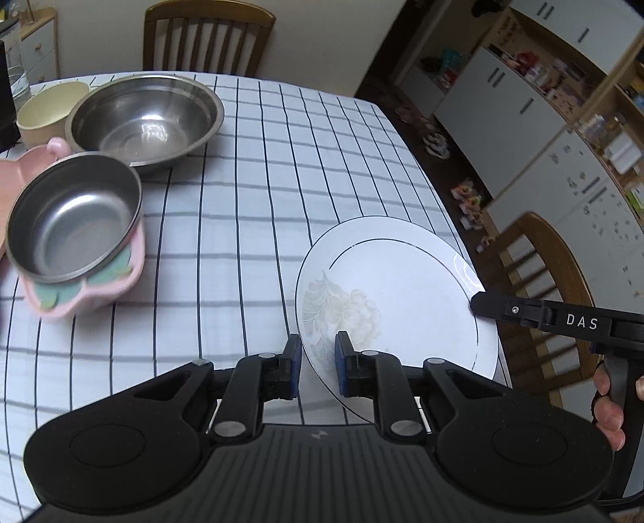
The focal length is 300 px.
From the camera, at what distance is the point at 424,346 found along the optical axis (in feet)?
0.59

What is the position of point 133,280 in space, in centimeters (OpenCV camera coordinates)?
(-11.8, 0.7, 16.7)

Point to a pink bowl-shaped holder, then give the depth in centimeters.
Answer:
(86, 293), 14.7 centimeters

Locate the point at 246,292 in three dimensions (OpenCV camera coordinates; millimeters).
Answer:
(-64, 20, 260)

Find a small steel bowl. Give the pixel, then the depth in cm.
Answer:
(72, 225), 19.5 cm

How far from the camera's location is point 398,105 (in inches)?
95.00

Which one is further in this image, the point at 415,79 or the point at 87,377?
the point at 415,79

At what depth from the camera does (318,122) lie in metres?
0.44

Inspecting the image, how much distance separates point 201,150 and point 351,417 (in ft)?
1.09

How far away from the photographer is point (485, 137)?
1785mm

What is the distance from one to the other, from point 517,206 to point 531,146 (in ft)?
1.38

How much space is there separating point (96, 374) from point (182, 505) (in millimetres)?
209

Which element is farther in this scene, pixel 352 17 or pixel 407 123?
pixel 407 123

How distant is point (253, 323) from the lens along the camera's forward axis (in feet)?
0.81

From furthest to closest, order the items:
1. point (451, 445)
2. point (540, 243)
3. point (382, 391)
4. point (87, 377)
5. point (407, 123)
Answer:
point (407, 123) → point (540, 243) → point (87, 377) → point (382, 391) → point (451, 445)

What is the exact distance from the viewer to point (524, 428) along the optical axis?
51 millimetres

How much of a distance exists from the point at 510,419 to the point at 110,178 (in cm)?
29.0

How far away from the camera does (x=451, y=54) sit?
2.03 m

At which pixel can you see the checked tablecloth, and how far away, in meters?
(250, 209), 0.305 meters

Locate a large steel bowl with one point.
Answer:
(145, 120)

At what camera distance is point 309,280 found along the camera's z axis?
174mm

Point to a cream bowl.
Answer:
[48,112]
